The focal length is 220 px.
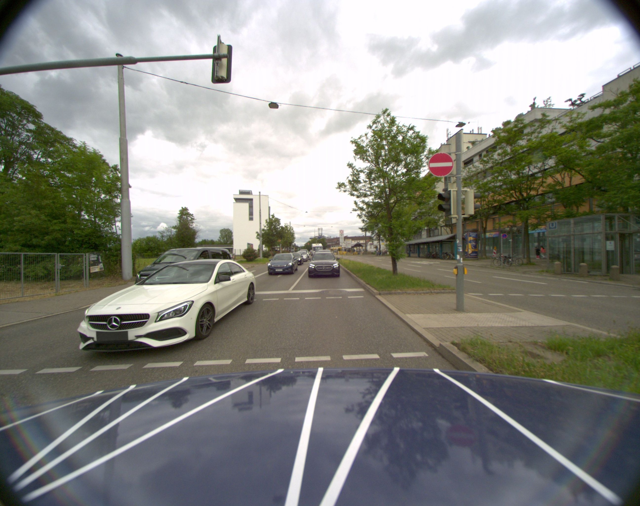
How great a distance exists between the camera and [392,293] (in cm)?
764

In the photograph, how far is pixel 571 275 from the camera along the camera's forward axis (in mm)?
13714

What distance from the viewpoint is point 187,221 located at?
61.5m

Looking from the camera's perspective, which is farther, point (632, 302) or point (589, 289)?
point (589, 289)

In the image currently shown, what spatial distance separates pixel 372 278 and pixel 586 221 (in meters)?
15.8

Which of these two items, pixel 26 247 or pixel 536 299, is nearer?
pixel 536 299

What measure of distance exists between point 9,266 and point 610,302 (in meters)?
23.3

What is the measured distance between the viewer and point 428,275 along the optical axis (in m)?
14.6

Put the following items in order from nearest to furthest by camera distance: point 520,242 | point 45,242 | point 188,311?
point 188,311 → point 45,242 → point 520,242

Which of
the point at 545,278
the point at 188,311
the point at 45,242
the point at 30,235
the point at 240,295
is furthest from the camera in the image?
the point at 545,278

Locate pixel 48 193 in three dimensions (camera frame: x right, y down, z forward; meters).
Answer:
(-12.34, -2.80, 10.16)

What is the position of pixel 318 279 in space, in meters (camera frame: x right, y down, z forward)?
(-0.16, 1.39, 12.91)

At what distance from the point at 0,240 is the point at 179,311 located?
539 inches

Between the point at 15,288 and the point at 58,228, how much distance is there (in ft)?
9.42

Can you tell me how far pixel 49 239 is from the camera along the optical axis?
10000mm

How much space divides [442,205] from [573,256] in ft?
55.7

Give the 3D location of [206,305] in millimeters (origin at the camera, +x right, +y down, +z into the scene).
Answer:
(-2158, 946, 4236)

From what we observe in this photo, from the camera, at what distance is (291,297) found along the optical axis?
27.1 feet

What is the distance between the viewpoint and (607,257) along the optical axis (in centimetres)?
1294

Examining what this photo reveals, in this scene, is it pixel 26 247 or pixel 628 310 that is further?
pixel 26 247

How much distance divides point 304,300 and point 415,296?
11.9 feet

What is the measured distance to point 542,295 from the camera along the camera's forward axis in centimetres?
813

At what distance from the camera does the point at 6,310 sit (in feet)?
21.7
